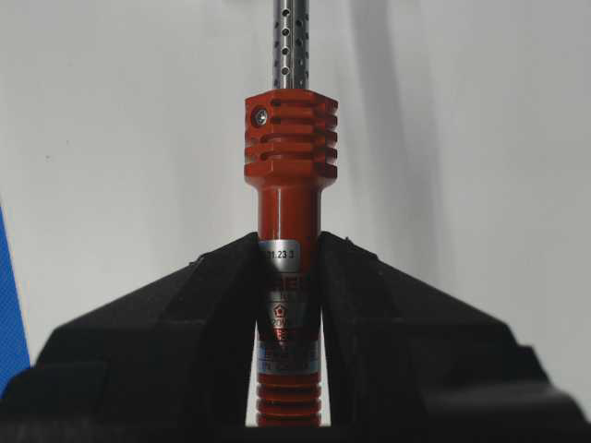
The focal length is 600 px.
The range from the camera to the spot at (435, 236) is 0.218 meters.
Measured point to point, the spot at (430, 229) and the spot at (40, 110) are 0.144 meters apart.
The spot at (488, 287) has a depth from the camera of 0.221 meters.
